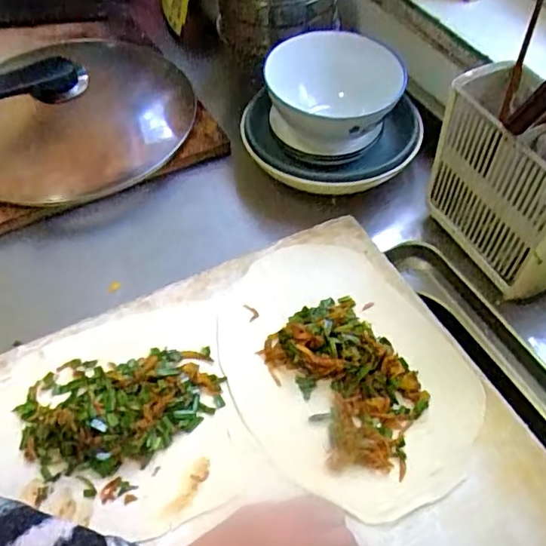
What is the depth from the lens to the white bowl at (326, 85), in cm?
58.9
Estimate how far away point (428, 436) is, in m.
0.453
